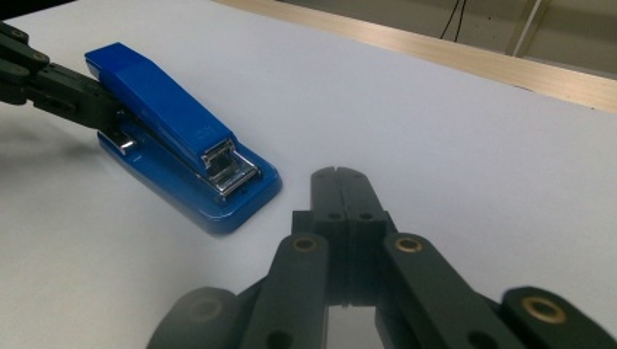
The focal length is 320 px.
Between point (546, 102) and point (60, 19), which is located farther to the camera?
point (60, 19)

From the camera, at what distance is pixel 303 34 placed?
329 mm

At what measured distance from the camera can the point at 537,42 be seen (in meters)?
1.123

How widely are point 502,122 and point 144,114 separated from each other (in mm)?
225

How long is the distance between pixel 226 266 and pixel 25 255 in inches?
4.02

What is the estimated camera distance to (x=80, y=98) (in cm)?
18.1

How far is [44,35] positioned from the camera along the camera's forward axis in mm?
354

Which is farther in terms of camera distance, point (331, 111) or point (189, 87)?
point (189, 87)

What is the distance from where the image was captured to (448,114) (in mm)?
224

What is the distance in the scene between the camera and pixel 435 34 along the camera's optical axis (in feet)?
4.139

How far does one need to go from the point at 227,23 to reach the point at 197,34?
0.125 ft

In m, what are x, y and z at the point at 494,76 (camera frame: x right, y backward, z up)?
(0.177, -0.299, 0.093)

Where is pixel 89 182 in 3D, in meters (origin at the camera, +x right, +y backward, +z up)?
(-0.132, -0.189, -0.005)

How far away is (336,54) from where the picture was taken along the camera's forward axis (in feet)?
0.966

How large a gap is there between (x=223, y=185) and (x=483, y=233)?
0.429ft

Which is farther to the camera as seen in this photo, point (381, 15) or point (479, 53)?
point (381, 15)

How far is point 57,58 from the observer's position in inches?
12.26

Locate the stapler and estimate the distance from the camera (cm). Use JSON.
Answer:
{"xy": [181, 137], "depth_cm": 15.4}
